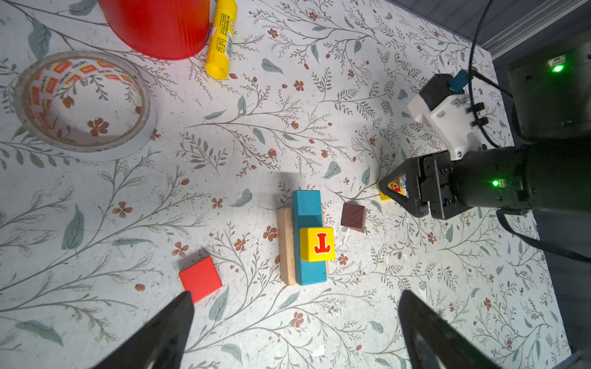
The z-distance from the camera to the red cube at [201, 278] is 7.7 inches.
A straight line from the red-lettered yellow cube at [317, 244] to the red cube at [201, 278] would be 4.5 inches long.
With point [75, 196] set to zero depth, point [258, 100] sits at 3.5 inches.
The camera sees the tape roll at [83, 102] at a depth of 7.9 inches.
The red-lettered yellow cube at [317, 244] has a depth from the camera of 7.7 inches.
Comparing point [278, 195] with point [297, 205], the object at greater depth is point [278, 195].
